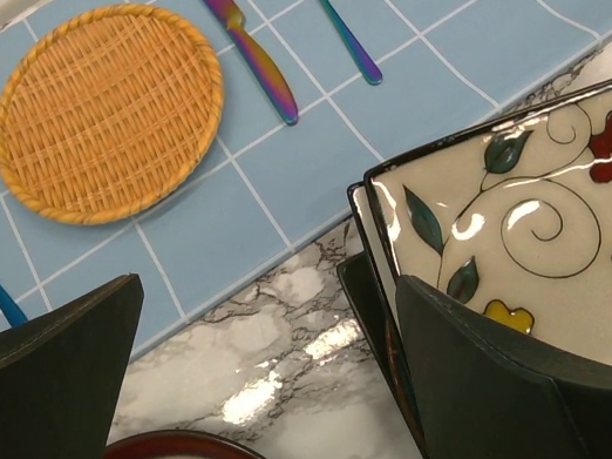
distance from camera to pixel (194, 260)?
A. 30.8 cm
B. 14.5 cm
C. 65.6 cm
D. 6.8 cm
A
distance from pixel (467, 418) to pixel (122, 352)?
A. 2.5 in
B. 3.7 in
B
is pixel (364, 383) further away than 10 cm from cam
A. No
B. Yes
B
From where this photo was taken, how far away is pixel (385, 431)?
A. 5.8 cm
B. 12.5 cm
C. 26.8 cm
C
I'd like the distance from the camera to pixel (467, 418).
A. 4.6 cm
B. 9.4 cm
B
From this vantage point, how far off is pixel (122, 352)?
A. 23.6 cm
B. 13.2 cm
B
